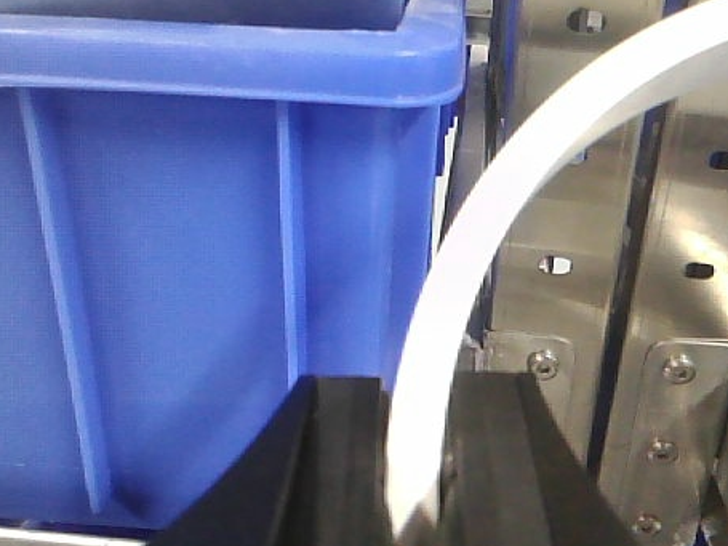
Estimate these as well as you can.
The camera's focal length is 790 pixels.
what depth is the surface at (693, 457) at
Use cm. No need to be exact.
36cm
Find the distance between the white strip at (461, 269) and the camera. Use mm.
114mm
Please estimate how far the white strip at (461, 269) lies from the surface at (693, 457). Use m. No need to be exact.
0.29m
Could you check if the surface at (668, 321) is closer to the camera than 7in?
no
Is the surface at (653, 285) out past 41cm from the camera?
no
